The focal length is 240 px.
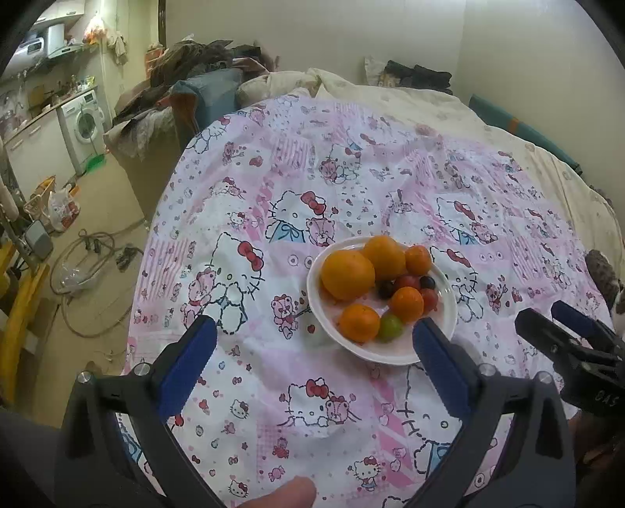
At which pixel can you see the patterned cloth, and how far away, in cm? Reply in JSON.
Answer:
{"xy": [352, 164], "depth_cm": 50.4}

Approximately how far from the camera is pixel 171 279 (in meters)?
0.282

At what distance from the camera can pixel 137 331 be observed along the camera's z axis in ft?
0.815

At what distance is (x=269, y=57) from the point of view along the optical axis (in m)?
0.981

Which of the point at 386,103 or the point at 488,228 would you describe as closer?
the point at 488,228

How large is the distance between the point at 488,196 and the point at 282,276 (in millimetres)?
511

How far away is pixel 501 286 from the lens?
306 millimetres

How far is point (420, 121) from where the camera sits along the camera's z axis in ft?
2.844

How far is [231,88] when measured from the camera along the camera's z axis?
556mm

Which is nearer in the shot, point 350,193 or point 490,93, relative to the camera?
point 350,193

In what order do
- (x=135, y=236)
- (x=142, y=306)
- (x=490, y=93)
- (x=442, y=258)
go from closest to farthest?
(x=142, y=306) < (x=442, y=258) < (x=135, y=236) < (x=490, y=93)

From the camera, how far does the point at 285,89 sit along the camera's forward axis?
29.95 inches

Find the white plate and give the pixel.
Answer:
(445, 324)

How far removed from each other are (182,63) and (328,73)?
0.640 meters

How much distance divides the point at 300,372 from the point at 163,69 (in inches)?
37.93

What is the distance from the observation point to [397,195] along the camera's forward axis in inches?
16.73

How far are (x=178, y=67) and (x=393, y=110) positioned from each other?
2.959 ft

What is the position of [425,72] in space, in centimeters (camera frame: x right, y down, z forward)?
(73.4, -117.0, 113.4)

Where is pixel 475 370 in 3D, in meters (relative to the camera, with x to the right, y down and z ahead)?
(0.055, 0.041, 0.061)
